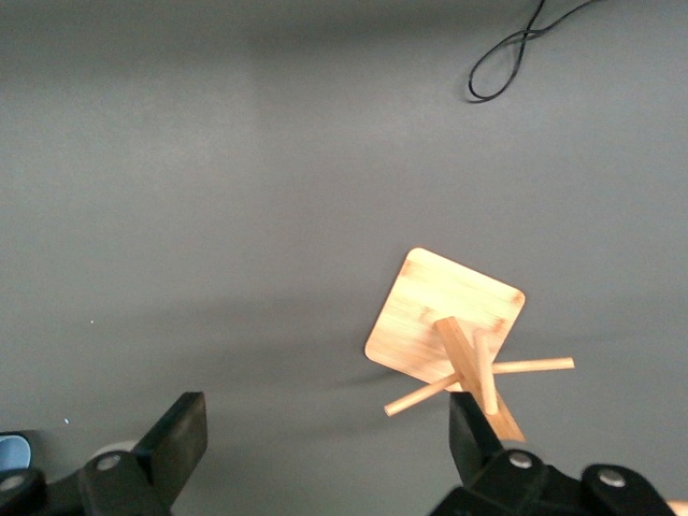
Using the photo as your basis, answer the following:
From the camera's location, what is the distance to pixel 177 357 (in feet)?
1.866

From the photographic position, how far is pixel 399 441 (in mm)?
583

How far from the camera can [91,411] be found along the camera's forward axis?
1.935 ft

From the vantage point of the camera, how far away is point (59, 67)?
0.499 m

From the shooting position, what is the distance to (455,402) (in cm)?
14.1

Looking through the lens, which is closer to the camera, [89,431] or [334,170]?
[334,170]

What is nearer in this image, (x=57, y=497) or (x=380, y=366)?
(x=57, y=497)

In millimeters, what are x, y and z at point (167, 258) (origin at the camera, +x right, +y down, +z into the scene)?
(-235, -1, 542)

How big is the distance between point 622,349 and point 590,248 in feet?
0.484

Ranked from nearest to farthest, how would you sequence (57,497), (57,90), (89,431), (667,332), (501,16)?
(57,497) < (501,16) < (57,90) < (667,332) < (89,431)

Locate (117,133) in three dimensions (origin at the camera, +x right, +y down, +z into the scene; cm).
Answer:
(-28.5, -15.6, 51.2)

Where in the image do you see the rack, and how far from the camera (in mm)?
(446, 324), 516 mm

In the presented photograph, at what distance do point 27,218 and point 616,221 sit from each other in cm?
75.3

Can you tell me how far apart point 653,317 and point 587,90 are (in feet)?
0.990

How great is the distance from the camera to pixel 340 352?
0.559m

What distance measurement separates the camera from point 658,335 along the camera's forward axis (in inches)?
21.27

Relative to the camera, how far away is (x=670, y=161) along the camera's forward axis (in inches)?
19.57

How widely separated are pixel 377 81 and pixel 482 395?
36.3cm
